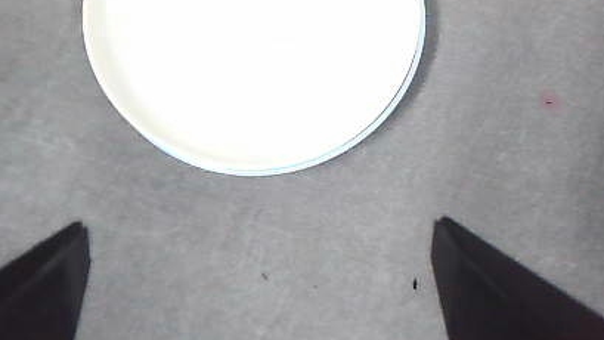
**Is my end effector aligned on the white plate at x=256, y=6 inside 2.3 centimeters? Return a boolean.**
False

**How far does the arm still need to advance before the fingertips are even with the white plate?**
Approximately 31.5 centimeters.

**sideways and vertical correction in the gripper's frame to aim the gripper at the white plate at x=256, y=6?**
0.3 centimeters to the left and 3.8 centimeters down.

